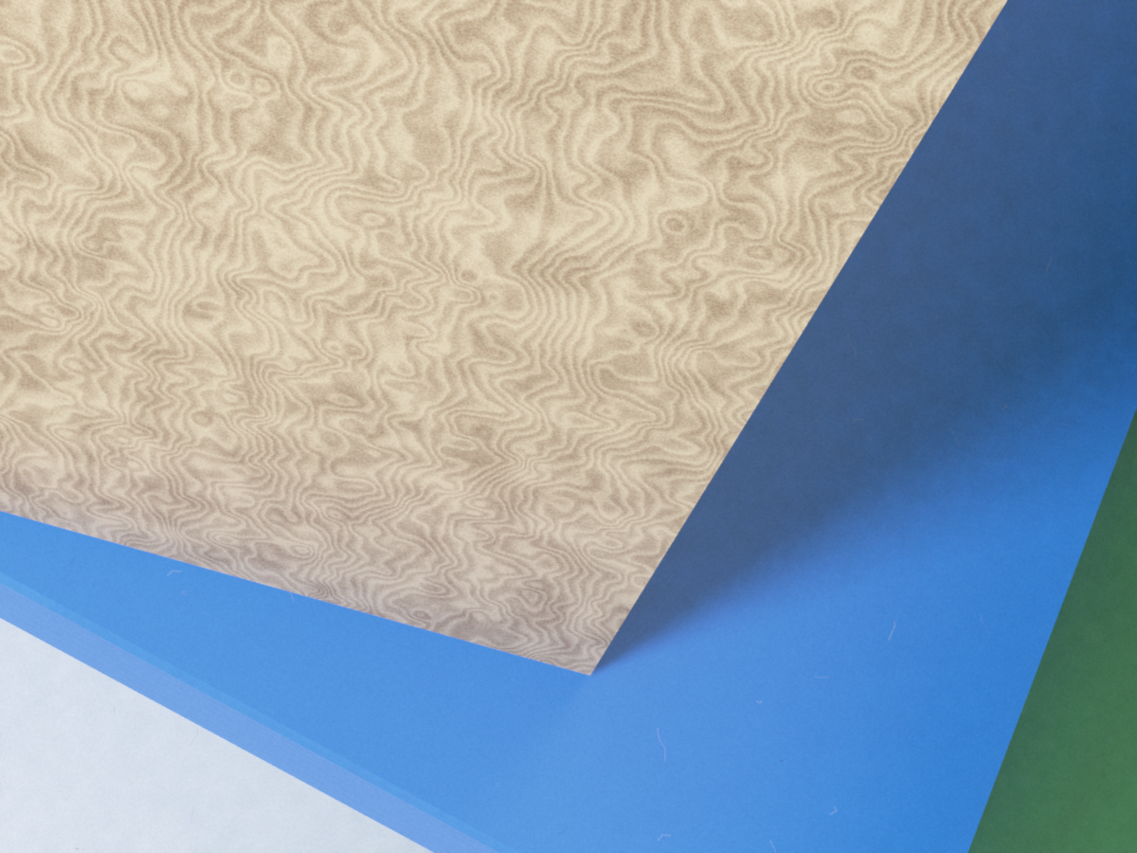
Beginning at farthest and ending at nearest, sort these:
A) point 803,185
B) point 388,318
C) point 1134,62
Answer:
point 1134,62
point 388,318
point 803,185

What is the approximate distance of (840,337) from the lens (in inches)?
28.45

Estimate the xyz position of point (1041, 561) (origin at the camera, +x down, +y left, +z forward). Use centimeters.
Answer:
(4.3, -14.9, 69.9)

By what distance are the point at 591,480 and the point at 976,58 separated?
318 mm

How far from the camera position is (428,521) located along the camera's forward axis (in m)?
0.584

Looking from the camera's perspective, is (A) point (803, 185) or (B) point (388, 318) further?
(B) point (388, 318)

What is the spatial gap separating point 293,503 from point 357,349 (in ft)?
0.279

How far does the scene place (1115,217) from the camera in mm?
774

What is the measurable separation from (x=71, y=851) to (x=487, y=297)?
0.976 metres

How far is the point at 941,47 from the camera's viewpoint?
1.295 feet

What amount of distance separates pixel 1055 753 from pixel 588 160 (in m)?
0.254

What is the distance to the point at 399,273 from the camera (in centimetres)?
48.8

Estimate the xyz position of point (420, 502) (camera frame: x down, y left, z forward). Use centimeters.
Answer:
(2.0, 3.8, 57.6)

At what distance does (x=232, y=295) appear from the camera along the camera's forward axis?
0.509m

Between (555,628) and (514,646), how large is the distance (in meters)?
0.021

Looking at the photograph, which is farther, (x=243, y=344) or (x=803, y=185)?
(x=243, y=344)

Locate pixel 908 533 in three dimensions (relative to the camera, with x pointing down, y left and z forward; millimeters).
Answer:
(33, -106, 693)

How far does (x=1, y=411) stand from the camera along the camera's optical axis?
1.896 feet

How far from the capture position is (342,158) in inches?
17.98

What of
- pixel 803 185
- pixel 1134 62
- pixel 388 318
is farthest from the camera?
pixel 1134 62

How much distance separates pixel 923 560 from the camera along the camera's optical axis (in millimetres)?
689

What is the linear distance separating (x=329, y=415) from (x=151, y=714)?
36.40 inches

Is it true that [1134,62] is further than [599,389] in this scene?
Yes
